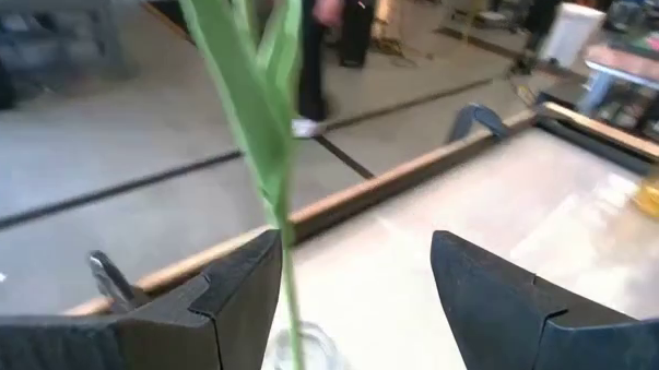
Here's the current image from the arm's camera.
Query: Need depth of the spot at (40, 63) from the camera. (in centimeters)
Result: Approximately 261.1 centimeters.
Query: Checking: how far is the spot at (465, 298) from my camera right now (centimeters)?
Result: 8.5 centimeters from the camera.
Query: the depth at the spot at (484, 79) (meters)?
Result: Somewhere near 3.502 meters.
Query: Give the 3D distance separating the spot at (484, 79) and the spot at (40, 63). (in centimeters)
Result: roughly 379.4 centimeters
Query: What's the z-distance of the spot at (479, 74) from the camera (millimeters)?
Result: It's 3595 millimeters away.
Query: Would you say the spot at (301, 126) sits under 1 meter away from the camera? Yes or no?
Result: No
